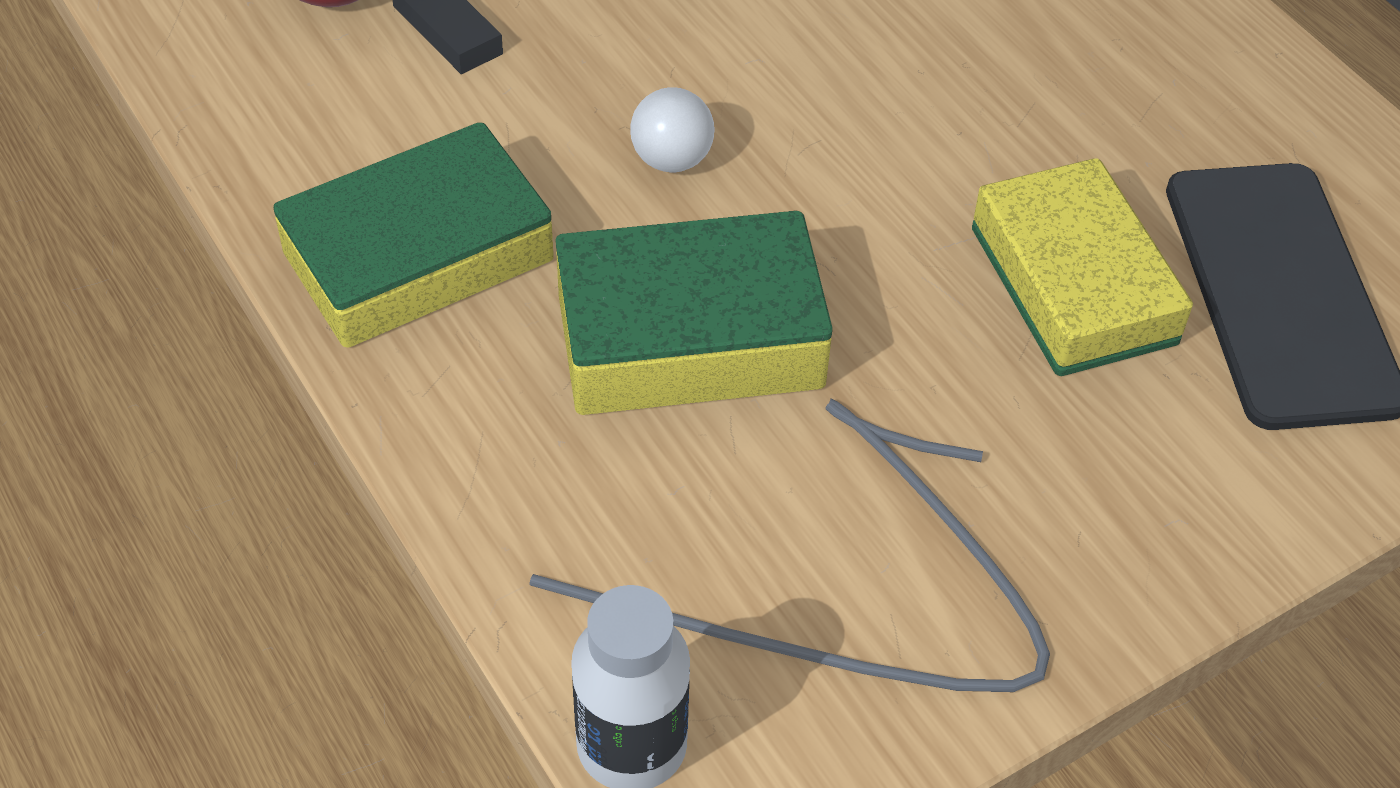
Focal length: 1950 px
- Which lies at the greater depth: the point at x=627, y=614 or the phone at x=1285, y=297?
= phone at x=1285, y=297
- What's the z-distance of the point at x=1190, y=251 from the camera? Answer in m. Just the number.
= 0.905
- The bottle at x=631, y=690 — depth? Answer in m. Just the number.
= 0.685
- Say how much deeper the point at x=209, y=410 sits than the point at x=620, y=573. Answer in m. Just the number.
= 1.058
- What distance is the ball at x=672, y=129 from the camera at? Answer in m. Just the number.
= 0.906
